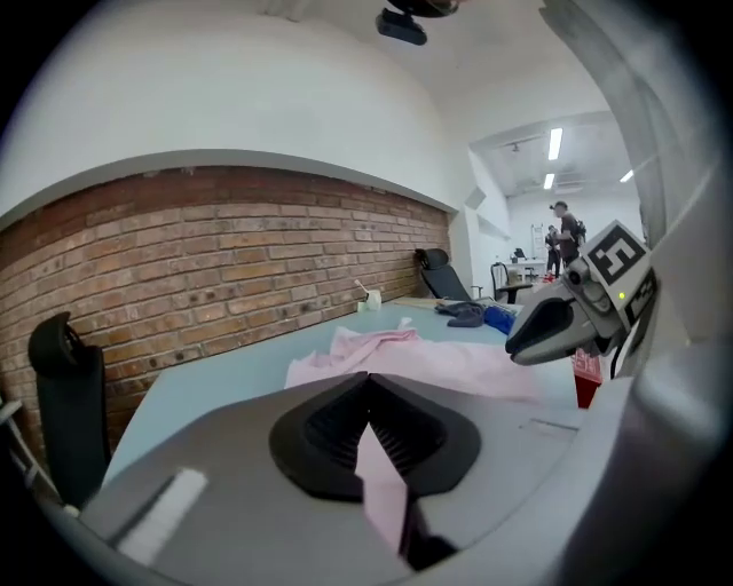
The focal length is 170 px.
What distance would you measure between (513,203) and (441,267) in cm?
474.2

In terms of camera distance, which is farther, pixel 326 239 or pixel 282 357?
pixel 326 239

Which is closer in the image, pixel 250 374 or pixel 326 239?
pixel 250 374

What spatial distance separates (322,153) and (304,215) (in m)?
0.269

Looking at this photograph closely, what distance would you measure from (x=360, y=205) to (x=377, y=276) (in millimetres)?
406

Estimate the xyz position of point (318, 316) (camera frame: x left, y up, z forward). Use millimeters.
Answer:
(205, -113, 742)

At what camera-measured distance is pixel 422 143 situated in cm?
106.0

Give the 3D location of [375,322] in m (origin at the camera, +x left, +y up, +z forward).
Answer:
(-0.037, -0.124, 0.672)

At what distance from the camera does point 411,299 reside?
98.3 cm

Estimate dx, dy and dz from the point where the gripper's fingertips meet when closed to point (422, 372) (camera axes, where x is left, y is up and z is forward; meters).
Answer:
(-0.090, -0.089, 0.166)

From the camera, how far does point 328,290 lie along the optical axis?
77.2 cm

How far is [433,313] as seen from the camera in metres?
0.683

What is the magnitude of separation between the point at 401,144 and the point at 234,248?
1111mm

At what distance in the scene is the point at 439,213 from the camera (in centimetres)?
149.6

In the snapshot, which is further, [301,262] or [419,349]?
[301,262]

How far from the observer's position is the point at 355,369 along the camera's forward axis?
305 mm

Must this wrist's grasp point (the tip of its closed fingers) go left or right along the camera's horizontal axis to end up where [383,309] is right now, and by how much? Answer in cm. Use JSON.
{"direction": "right", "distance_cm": 7.9}

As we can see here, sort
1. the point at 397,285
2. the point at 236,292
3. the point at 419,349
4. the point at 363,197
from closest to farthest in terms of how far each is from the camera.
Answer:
the point at 419,349 → the point at 236,292 → the point at 363,197 → the point at 397,285

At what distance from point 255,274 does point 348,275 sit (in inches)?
16.48

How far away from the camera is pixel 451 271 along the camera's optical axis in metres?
1.255

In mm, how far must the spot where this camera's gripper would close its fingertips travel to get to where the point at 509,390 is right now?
239

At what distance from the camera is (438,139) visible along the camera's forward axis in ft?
4.127

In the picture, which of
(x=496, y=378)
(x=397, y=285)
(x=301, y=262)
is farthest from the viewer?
(x=397, y=285)

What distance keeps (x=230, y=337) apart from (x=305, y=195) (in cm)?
65.1

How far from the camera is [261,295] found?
1.937 feet

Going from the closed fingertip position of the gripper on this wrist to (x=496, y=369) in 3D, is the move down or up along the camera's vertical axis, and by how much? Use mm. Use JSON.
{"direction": "down", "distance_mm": 84}

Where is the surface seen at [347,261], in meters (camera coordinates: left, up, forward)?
(0.089, 0.145, 0.840)
